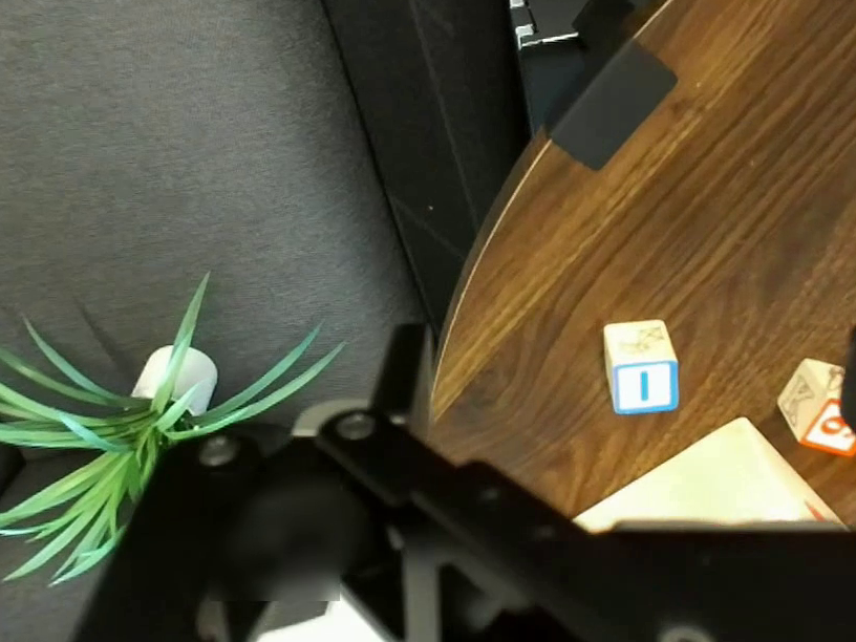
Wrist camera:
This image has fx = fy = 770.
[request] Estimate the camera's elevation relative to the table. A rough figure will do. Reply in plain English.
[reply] It's 30 cm up.
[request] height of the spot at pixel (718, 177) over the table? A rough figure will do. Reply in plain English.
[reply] Its height is 0 cm.
